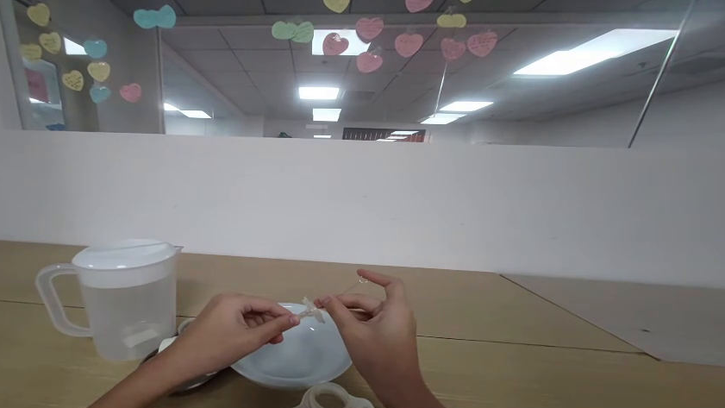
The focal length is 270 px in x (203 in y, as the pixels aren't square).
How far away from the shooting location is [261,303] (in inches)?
8.97

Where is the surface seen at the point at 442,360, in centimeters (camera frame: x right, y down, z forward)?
(12.9, 35.4, 50.1)

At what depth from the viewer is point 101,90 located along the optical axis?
73.7 cm

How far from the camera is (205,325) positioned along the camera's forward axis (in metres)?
0.19

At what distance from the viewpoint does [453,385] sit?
0.44 meters

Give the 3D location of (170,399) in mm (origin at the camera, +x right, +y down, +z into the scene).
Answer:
(-238, 332, 275)

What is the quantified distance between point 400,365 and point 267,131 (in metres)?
5.63

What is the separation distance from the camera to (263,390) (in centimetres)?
31.4

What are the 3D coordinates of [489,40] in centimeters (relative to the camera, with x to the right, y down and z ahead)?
(29.9, -55.5, 88.1)

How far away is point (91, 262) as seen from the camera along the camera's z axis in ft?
0.92

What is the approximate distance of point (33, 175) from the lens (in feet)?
2.57

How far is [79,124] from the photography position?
1452mm

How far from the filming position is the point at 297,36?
0.78 metres
